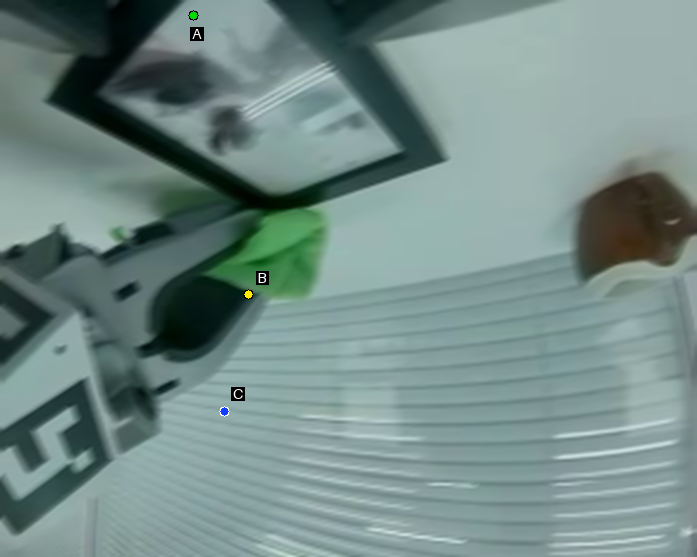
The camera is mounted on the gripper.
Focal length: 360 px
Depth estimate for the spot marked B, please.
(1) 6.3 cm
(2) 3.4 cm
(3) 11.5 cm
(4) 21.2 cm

4

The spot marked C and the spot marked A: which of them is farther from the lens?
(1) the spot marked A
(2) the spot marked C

2

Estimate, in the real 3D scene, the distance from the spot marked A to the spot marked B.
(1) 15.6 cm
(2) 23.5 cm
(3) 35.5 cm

1

